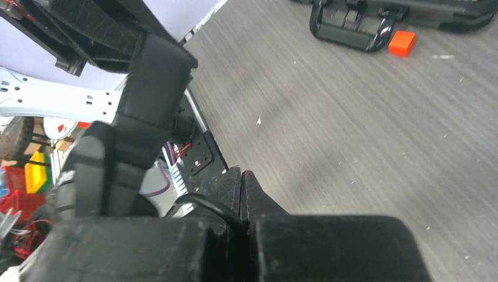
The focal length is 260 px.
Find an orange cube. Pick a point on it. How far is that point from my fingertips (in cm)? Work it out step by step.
Where the fingertips would meet: pixel (240, 175), depth ≈ 14.9 cm
Orange cube: pixel (401, 43), depth ≈ 36.1 cm
Ahead = object depth − fingertip depth = 36.1 − 14.9 = 21.2 cm
Right of the fingertips ≈ 22.7 cm
Down from the fingertips ≈ -16.2 cm
Straight-line distance = √(ahead² + right² + down²) = √(21.2² + 22.7² + (-16.2)²) = 35.0 cm
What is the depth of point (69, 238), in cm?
3.2
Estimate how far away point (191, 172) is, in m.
0.53
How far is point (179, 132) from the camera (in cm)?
51.8
